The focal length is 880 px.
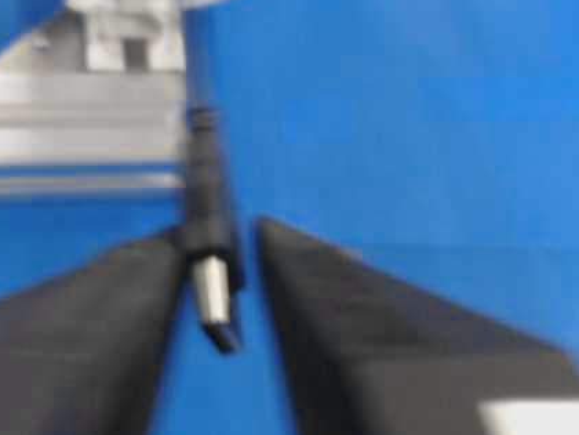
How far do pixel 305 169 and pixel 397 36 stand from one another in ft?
0.213

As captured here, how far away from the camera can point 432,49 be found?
1.021 feet

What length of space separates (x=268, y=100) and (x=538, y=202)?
0.311 feet

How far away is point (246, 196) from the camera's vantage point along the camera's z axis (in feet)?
0.894

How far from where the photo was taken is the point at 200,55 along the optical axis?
0.288 metres

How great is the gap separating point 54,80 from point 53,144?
0.020 meters

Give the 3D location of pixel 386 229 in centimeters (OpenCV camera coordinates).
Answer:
(3.0, 0.4, 27.9)

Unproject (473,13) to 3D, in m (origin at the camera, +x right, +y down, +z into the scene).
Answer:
(0.066, -0.074, 0.322)

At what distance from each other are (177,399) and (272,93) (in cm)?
10.6

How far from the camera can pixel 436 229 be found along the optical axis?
0.929 feet

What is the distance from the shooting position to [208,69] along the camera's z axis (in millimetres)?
288

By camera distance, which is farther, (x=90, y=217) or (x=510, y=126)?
(x=510, y=126)

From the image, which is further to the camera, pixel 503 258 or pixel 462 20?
pixel 462 20

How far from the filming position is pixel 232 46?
0.294m

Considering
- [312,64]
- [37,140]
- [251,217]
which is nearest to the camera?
[37,140]

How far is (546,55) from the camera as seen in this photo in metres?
0.321

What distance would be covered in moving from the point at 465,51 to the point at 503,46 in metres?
0.015

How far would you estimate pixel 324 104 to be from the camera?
0.960ft

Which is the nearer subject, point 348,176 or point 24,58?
point 24,58

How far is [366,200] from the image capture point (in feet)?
0.923

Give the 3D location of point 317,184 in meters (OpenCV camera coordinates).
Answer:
(0.009, -0.010, 0.280)

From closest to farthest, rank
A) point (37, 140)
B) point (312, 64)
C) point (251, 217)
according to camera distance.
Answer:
point (37, 140) < point (251, 217) < point (312, 64)

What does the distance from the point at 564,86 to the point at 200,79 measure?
0.426 feet
